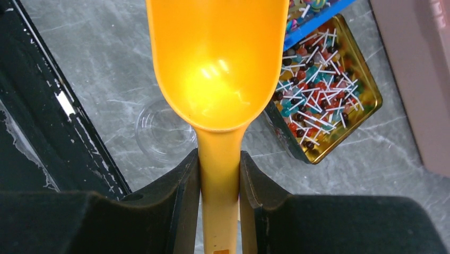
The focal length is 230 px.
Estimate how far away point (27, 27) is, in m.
0.27
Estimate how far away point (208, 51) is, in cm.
11.6
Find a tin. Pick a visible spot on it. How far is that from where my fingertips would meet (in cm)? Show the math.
Where the fingertips would meet: pixel (220, 154), depth ~ 14.9 cm
Tin: pixel (373, 100), depth ~ 38.7 cm
Ahead = object depth - fingertip depth = 38.7 - 14.9 = 23.8 cm
Right of the fingertips ~ 25.0 cm
Down from the fingertips ~ -6.1 cm
Total distance = sqrt(ahead**2 + right**2 + down**2) = sqrt(23.8**2 + 25.0**2 + (-6.1)**2) = 35.1 cm
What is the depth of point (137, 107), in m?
0.31
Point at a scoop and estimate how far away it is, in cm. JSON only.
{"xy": [217, 63], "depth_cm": 11.8}
